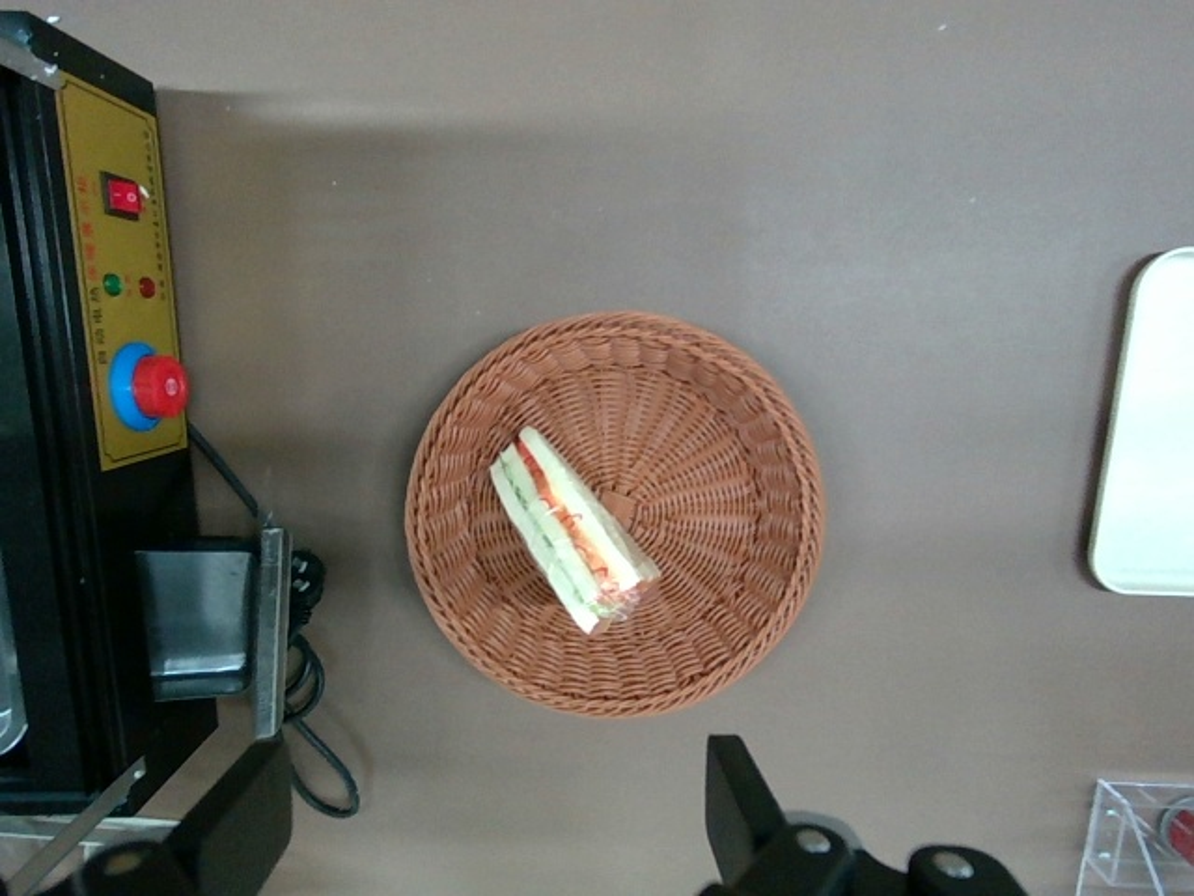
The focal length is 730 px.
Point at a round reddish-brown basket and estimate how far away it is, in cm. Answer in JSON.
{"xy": [726, 411], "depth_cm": 53.1}
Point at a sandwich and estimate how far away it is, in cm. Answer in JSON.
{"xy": [569, 532], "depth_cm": 46.6}
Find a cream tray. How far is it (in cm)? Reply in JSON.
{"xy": [1148, 430], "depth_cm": 54.9}
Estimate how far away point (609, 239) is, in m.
0.527
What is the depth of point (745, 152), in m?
0.517
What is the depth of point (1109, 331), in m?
0.541
